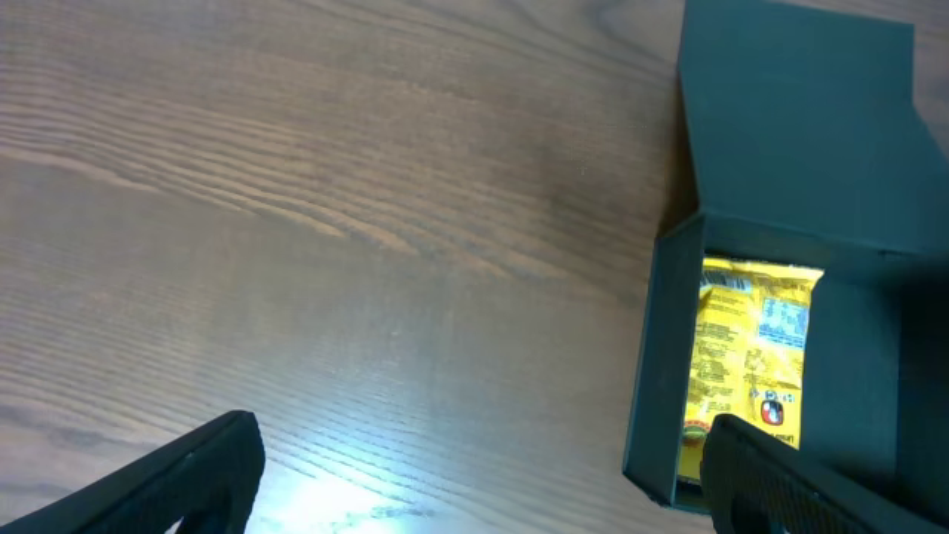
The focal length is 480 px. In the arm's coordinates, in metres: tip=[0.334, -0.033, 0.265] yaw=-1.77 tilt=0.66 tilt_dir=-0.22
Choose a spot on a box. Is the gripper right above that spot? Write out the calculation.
Box: at (822, 169)
Going straight down, the gripper lands at: (468, 387)
Error right in the image ≈ 0.251 m
Error up in the image ≈ 0.157 m
Image right, in the arm's axes = (cos(yaw), sin(yaw)) = (cos(-1.77), sin(-1.77)) = (-0.198, -0.980)
Image up, in the arm's axes = (-sin(yaw), cos(yaw)) = (0.980, -0.198)
Move = error right × image right + error up × image up = 0.251 × (-0.198, -0.980) + 0.157 × (0.980, -0.198) = (0.104, -0.277) m
Target = tip + move = (0.334, -0.033) + (0.104, -0.277) = (0.438, -0.310) m
Length of the move = √(0.104² + (-0.277)²) = 0.296 m
Lined up (within 0.02 m)? 0.296 ≥ 0.02, so no
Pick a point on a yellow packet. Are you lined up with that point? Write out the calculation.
Yellow packet: at (746, 373)
Going straight down, the gripper lands at: (468, 387)
Error right in the image ≈ 0.193 m
Error up in the image ≈ 0.013 m
Image right, in the arm's axes = (cos(yaw), sin(yaw)) = (cos(-1.77), sin(-1.77)) = (-0.198, -0.980)
Image up, in the arm's axes = (-sin(yaw), cos(yaw)) = (0.980, -0.198)
Move = error right × image right + error up × image up = 0.193 × (-0.198, -0.980) + 0.013 × (0.980, -0.198) = (-0.025, -0.192) m
Target = tip + move = (0.334, -0.033) + (-0.025, -0.192) = (0.309, -0.225) m
Length of the move = √((-0.025)² + (-0.192)²) = 0.194 m
Lined up (within 0.02 m)? 0.194 ≥ 0.02, so no
